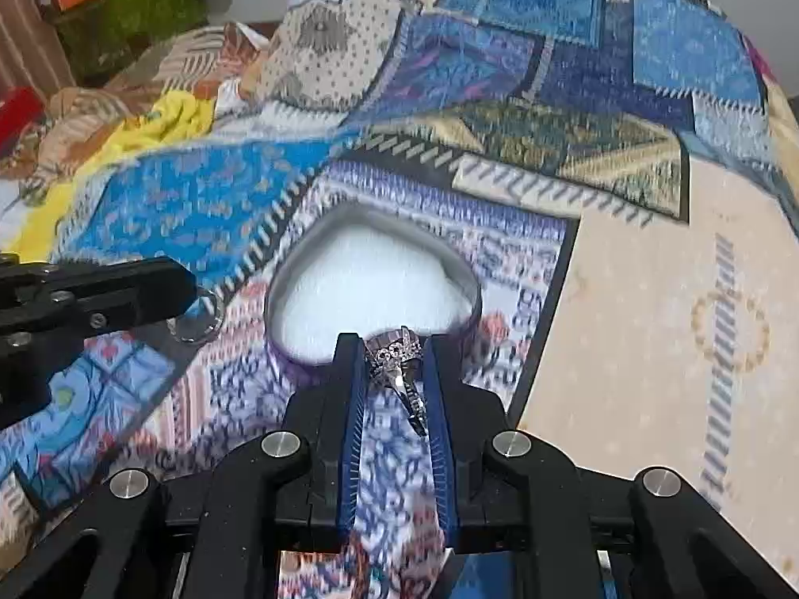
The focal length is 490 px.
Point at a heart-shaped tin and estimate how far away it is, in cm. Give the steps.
Location: (374, 297)
Endpoints: (264, 308), (465, 259)
Apparent span = √((465 - 264)² + (308 - 259)²) = 207 px
True span ≈ 9.9 cm
Distance from the camera = focal length · true span / apparent span = 490 · 9.9 / 207 = 23.4 cm
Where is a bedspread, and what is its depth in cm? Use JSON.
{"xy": [679, 309], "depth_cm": 23.6}
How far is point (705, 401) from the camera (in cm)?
19.5
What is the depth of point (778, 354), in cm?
20.1
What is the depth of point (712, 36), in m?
0.557
